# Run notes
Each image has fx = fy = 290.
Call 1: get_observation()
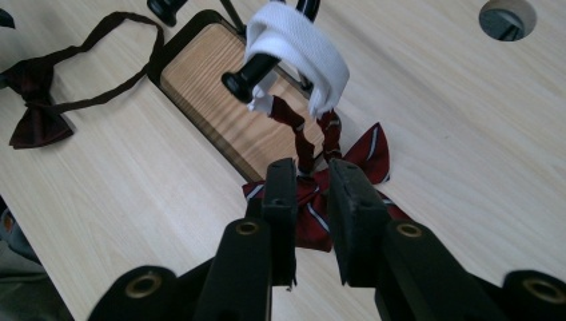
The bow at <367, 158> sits 24.7 cm from the camera.
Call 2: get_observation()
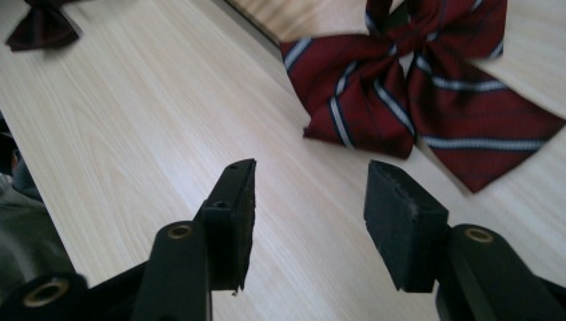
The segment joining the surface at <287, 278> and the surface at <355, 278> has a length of 4.2 cm.
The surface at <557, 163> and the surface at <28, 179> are 47.9 cm apart.
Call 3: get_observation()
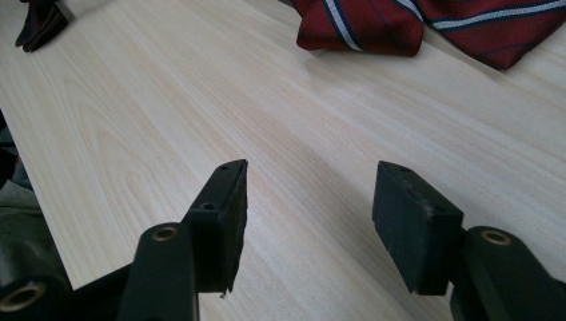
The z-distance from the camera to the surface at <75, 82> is 25.2 cm.
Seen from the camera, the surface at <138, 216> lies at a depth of 18.3 cm.
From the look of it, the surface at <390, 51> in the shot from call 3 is 15.4 cm from the camera.
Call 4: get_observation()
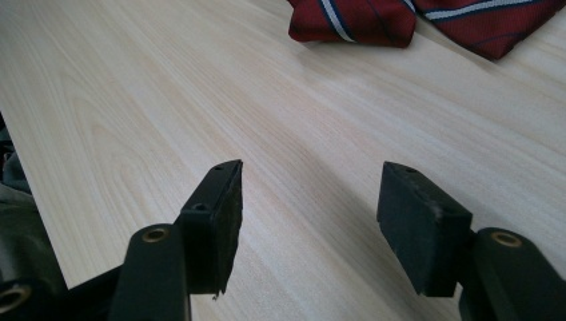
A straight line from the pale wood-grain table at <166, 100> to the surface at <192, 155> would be 5.2 cm long.
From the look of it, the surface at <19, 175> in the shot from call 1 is 33.8 cm from the camera.
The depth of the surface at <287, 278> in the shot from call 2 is 18.5 cm.
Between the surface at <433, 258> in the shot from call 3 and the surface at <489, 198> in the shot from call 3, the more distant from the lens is the surface at <489, 198> in the shot from call 3.
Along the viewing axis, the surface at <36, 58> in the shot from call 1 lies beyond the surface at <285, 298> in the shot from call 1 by 9.1 cm.
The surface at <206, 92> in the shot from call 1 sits 30.8 cm from the camera.
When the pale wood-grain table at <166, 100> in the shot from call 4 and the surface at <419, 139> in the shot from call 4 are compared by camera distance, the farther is the pale wood-grain table at <166, 100> in the shot from call 4.
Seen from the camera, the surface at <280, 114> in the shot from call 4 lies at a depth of 16.8 cm.
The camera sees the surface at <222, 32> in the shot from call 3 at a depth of 20.9 cm.
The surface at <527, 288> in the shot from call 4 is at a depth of 5.1 cm.
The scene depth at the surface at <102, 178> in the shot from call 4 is 20.0 cm.
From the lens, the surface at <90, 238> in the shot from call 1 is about 30.8 cm away.
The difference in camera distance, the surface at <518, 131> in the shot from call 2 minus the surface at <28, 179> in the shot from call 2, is -17.5 cm.
